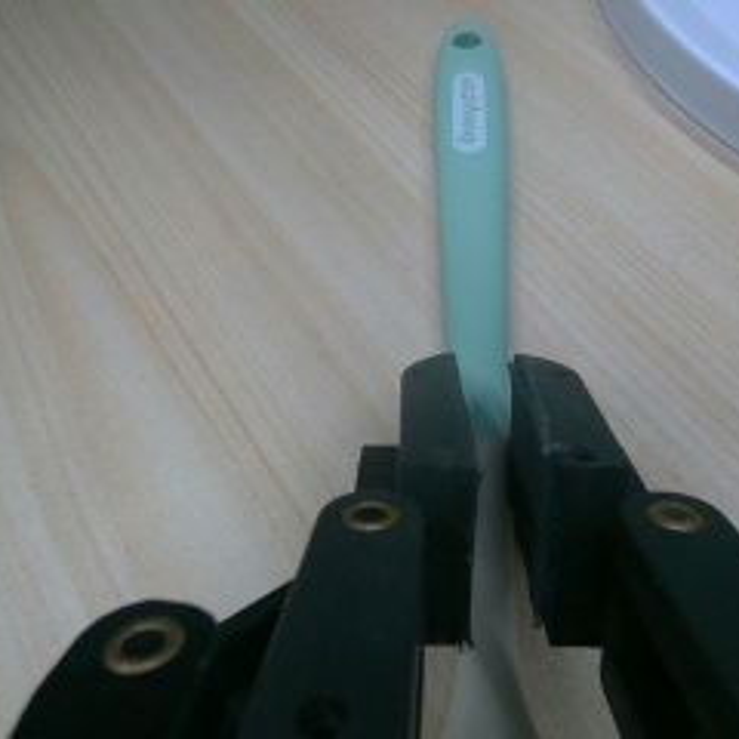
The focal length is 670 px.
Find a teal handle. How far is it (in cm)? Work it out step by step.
Location: (469, 146)
Endpoints: (438, 229), (506, 229)
Apparent span = 506 - 438 = 68 px
Real span ~ 1.3 cm
Distance = focal length * real span / apparent span = 670 * 1.3 / 68 = 12.8 cm
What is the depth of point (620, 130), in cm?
14.8
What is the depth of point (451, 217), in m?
0.128
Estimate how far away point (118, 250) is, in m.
0.138
